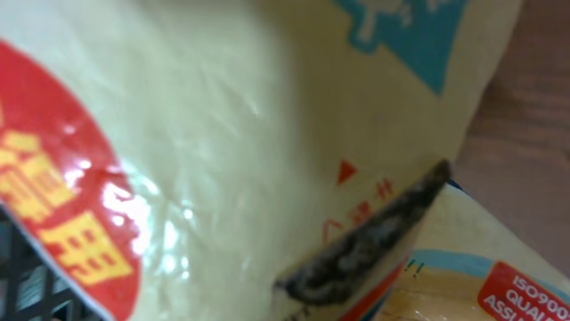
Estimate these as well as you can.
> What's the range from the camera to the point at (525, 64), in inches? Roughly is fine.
8 inches
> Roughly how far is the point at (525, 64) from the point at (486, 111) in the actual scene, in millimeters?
40 millimeters
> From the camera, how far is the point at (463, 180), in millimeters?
218 millimeters
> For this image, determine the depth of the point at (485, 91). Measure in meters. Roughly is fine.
0.21 meters
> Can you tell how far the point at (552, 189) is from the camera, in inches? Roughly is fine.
8 inches
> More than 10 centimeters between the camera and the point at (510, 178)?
yes
